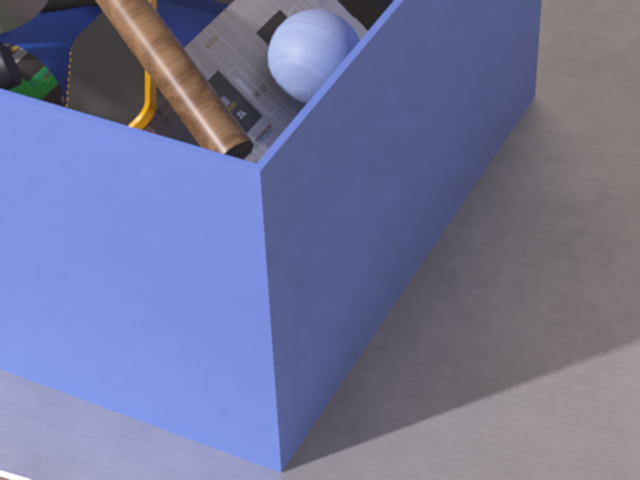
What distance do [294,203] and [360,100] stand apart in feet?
0.261

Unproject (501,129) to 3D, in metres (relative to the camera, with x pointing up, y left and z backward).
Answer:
(0.077, -0.127, -1.132)

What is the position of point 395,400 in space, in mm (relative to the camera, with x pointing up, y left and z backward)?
(-96, -45, -962)

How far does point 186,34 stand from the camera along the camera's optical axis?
1258 mm

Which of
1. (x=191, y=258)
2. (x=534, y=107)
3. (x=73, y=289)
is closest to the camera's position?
(x=191, y=258)

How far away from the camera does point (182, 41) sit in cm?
125.1

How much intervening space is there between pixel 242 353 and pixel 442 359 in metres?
0.165

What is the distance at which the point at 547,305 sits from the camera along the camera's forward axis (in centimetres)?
101.9

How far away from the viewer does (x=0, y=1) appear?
1.074 meters

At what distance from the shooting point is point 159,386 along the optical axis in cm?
92.5

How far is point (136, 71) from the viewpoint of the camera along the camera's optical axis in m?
0.942

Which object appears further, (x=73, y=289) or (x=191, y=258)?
(x=73, y=289)

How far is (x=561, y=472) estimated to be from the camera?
91.5 centimetres

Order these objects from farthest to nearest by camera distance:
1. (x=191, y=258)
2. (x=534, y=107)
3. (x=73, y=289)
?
(x=534, y=107)
(x=73, y=289)
(x=191, y=258)

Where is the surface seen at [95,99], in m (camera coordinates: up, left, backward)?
(0.084, 0.134, -0.966)

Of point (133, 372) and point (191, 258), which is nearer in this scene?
point (191, 258)

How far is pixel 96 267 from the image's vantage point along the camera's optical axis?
2.900ft

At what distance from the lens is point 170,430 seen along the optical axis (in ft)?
3.107

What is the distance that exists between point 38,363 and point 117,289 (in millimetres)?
110

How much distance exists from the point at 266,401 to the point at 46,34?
0.375 m

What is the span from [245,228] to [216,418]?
0.511ft

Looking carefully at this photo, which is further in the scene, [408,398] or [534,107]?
[534,107]

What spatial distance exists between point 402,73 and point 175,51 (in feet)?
0.424
